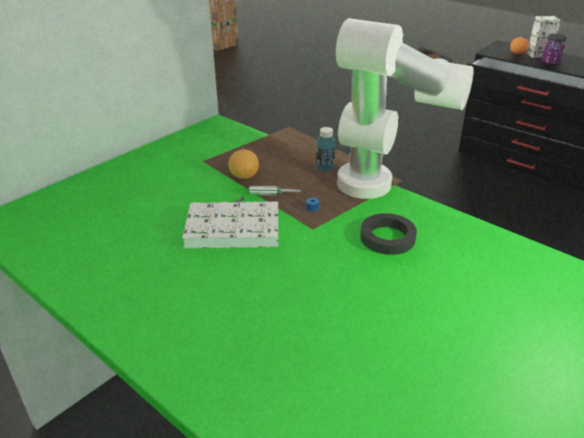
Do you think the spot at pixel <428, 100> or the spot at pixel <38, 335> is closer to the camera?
the spot at pixel <428, 100>
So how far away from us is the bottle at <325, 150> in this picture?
~137 centimetres
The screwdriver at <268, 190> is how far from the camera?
~130 centimetres
